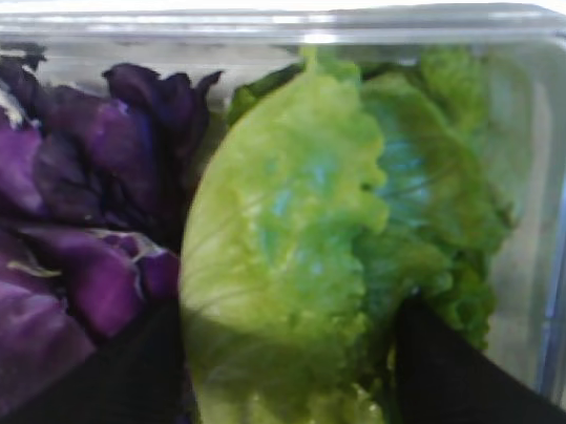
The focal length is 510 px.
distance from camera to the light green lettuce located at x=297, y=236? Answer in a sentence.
The light green lettuce located at x=297, y=236 is at a depth of 9.2 cm.
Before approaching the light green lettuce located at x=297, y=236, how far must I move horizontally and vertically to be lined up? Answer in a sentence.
Before approaching the light green lettuce located at x=297, y=236, the arm must first move 0.2 cm to the right and 3.5 cm up.
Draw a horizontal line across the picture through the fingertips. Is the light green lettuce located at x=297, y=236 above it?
Yes.
